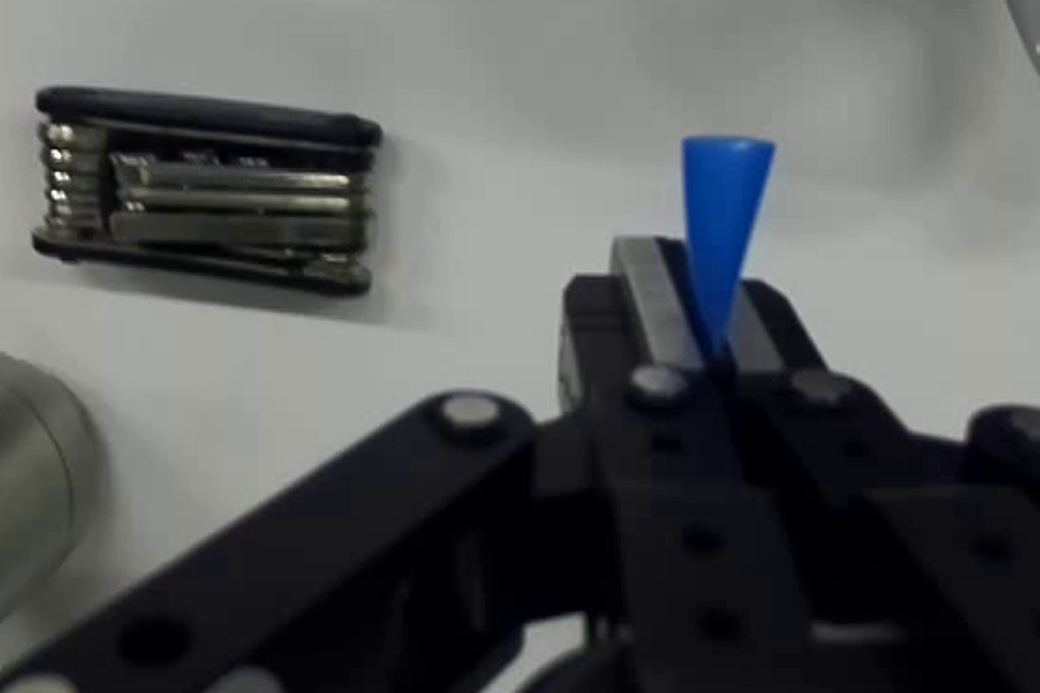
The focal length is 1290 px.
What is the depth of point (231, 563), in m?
0.101
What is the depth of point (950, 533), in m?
0.099
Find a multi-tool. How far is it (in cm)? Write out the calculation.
Location: (212, 187)
Endpoints: (43, 170), (373, 208)
Size in the image = √((373 − 43)² + (208 − 170)²) = 332 px
Real size ≈ 8.3 cm
Distance = focal length × real size / size in the image = 1290 × 8.3 / 332 = 32.3 cm
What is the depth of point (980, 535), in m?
0.098
